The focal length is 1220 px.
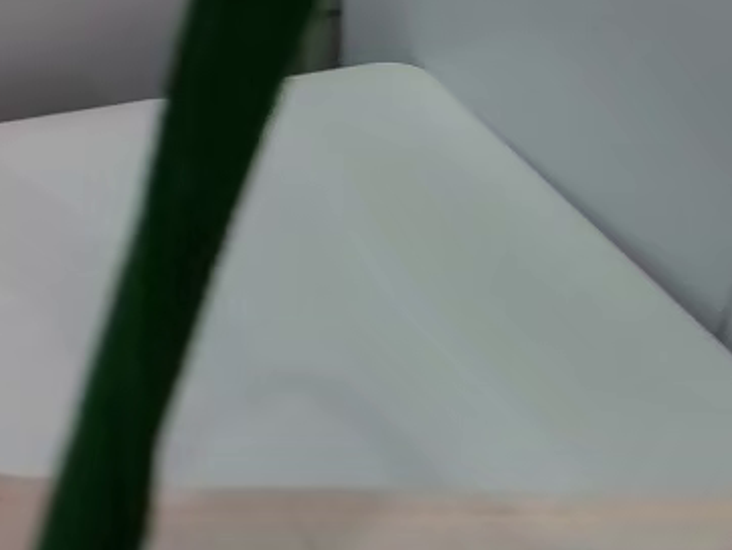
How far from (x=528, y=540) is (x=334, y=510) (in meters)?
0.07

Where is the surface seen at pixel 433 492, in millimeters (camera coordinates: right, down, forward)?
(23, 75, 425)

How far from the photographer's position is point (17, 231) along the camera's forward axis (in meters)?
0.55

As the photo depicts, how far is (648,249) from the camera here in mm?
547

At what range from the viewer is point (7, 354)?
18.93 inches

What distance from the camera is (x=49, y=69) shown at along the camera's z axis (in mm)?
702

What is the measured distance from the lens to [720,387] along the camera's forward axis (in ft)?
1.56

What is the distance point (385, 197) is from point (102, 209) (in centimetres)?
13.3

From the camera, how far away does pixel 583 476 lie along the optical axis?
43.3 cm

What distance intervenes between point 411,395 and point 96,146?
243 millimetres

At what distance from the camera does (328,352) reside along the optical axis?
1.599 ft

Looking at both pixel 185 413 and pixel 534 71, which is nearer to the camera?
pixel 185 413

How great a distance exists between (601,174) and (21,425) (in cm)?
28.3

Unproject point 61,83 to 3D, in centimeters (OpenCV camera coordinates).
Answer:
(-17.6, -11.1, 71.0)

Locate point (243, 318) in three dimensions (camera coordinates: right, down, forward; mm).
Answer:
(-51, 18, 505)

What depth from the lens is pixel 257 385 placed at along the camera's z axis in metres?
0.47

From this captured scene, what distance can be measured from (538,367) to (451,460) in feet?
0.22

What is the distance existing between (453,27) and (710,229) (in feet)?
0.72

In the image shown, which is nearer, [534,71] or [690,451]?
[690,451]

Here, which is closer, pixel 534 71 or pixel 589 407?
pixel 589 407

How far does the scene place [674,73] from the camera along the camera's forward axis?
0.51 m
